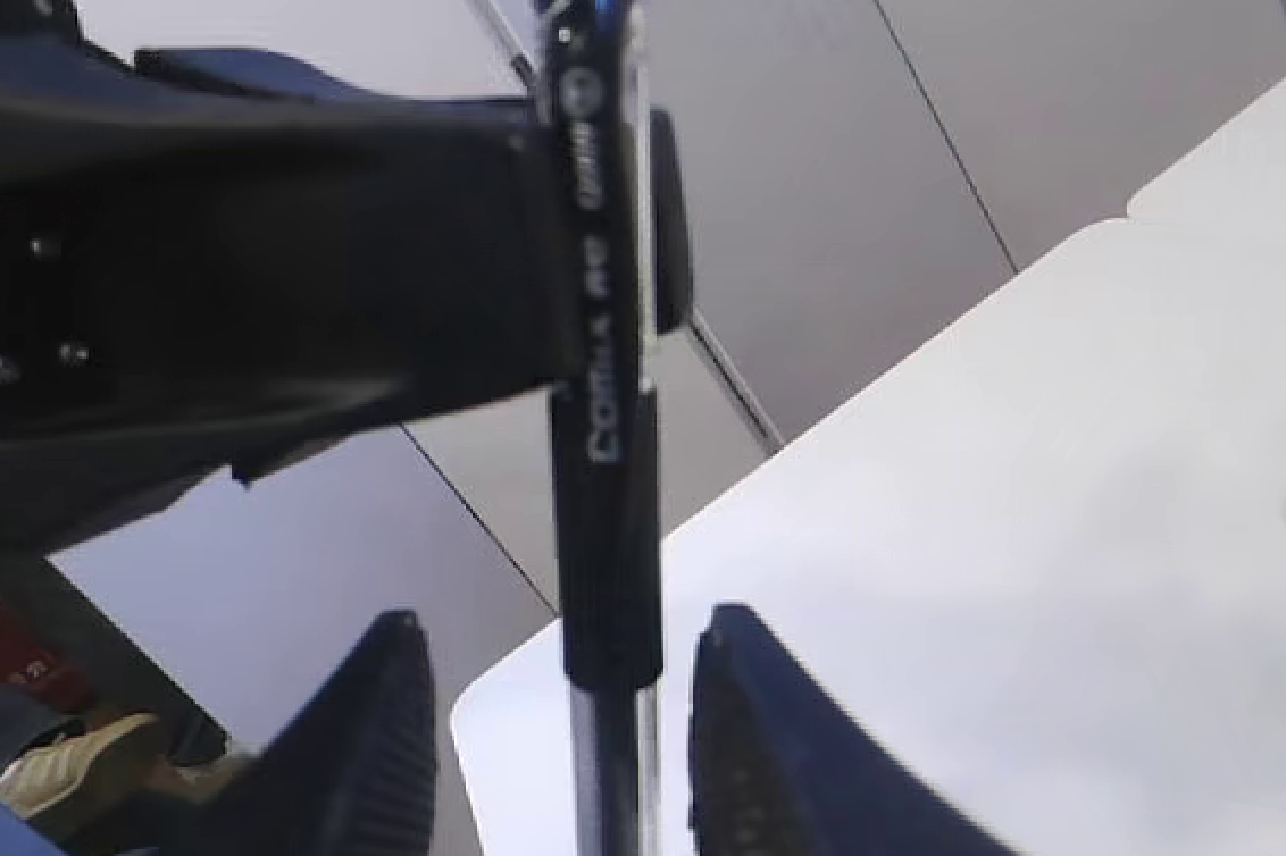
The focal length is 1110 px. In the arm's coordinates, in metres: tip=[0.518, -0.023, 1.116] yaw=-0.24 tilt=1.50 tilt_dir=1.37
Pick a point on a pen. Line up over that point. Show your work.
Pen: pixel (603, 359)
Spot straight below the gripper: (553, 640)
Error right in the picture: about 0.023 m
Error up in the picture: about -0.012 m, ignoring height (the point only appears above the landing spot because of the viewpoint)
Picture right, in the arm's axes = (cos(yaw), sin(yaw)) = (cos(-0.24), sin(-0.24)) = (0.971, -0.238)
Picture up, in the arm's axes = (-sin(yaw), cos(yaw)) = (0.238, 0.971)
Move = error right * picture right + error up * picture up = 0.023 * (0.971, -0.238) + (-0.012) * (0.238, 0.971) = (0.019, -0.017) m
Goal = tip + move = (0.518, -0.023) + (0.019, -0.017) = (0.537, -0.040) m
Length of the move = sqrt(0.019^2 + (-0.017)^2) = 0.025 m
Lined up already (within 0.02 m)? 0.025 >= 0.02, so no
